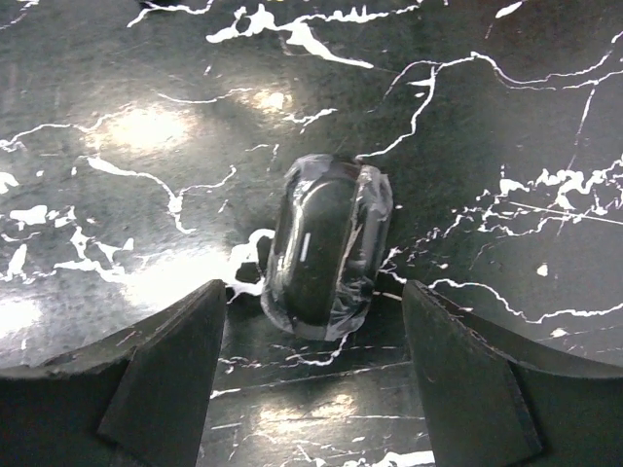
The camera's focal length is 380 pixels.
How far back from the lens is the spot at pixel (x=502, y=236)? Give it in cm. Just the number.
15.1

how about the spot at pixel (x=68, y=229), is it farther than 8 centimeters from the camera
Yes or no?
yes

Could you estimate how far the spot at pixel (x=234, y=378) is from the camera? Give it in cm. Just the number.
15.8

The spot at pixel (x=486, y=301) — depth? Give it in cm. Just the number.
15.4

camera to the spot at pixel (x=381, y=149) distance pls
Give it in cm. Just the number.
15.0

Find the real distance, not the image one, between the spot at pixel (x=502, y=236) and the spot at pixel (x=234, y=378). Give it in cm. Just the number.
12.4

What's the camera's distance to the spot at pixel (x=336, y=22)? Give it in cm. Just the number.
14.6

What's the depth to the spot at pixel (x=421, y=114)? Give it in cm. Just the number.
14.8

